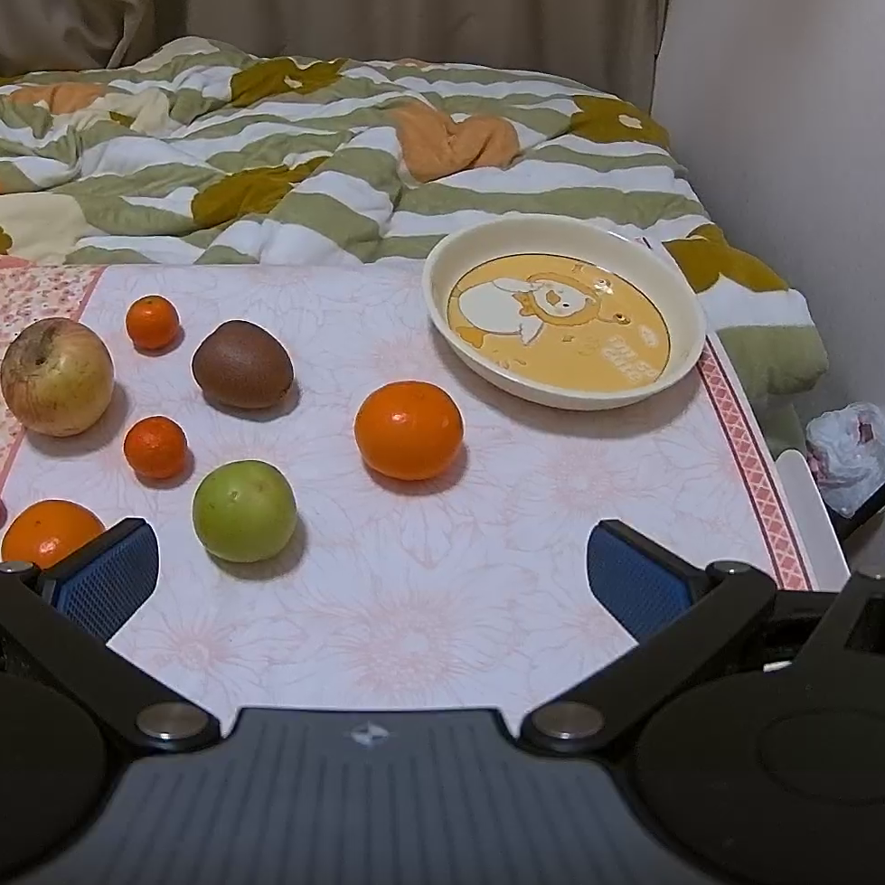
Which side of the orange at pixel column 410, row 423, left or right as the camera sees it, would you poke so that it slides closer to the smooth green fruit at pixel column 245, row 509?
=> right
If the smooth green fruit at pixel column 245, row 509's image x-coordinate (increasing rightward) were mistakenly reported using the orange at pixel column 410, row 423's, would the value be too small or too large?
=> too large
